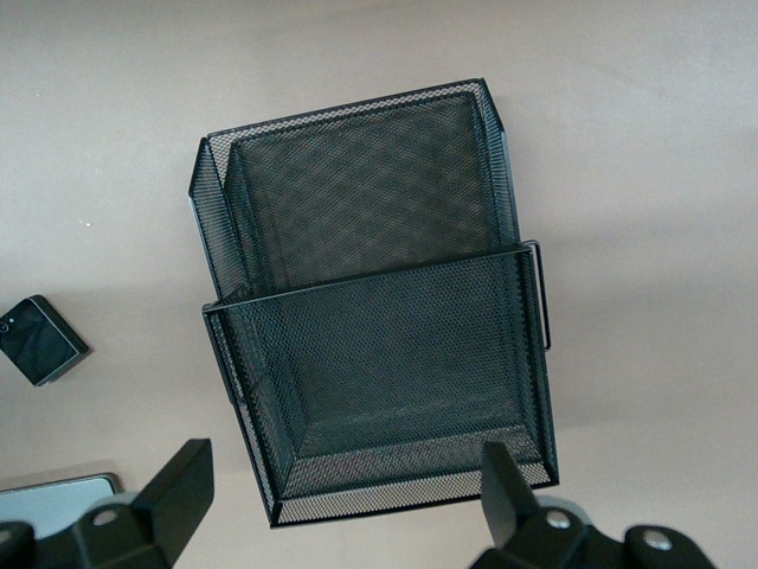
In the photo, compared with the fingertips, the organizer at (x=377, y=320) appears higher.
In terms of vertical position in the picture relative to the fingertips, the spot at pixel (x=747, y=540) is further down.
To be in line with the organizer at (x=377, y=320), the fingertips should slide 0.009 m to the right.
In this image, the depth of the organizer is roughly 0.495 m.
